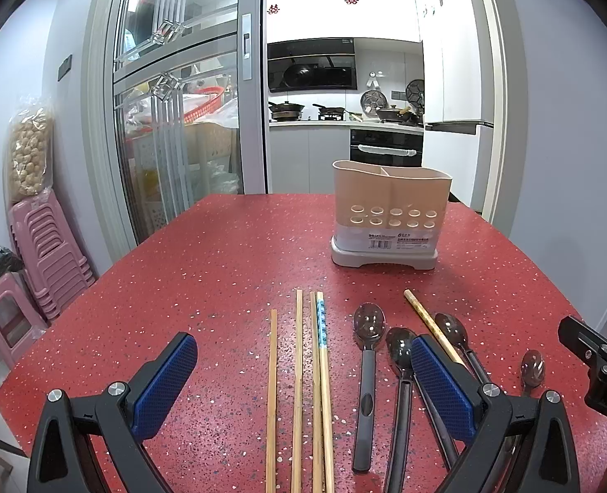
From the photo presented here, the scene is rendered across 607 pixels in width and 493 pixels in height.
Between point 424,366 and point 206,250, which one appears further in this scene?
point 206,250

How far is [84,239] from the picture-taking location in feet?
3.235

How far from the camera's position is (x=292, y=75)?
84.52 inches

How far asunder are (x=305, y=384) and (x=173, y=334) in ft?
0.483

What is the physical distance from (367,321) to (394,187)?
159 mm

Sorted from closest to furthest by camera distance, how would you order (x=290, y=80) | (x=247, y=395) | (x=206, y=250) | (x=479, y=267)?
1. (x=247, y=395)
2. (x=479, y=267)
3. (x=206, y=250)
4. (x=290, y=80)

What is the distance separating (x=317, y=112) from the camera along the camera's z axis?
212.6 centimetres

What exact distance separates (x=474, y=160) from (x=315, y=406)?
783 millimetres

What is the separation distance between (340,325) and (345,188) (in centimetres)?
15.9

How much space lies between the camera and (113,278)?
0.328 metres

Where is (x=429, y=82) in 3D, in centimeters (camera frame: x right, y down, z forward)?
(69.5, -92.6, 107.8)

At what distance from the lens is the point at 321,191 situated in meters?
2.151

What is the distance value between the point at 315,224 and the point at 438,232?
236 mm

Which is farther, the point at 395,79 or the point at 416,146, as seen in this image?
the point at 395,79

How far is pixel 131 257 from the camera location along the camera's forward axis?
39.0cm

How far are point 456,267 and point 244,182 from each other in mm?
601

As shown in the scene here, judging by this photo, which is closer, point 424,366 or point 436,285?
point 424,366

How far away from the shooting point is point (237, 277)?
32.8 centimetres

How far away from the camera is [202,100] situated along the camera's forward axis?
2.379ft

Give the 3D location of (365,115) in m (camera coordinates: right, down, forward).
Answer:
(0.593, -1.278, 2.186)

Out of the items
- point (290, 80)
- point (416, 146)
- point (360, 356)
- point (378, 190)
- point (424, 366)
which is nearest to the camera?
point (424, 366)

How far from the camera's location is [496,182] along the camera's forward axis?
485mm

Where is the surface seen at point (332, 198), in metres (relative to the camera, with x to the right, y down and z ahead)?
(0.074, -0.122, 0.642)
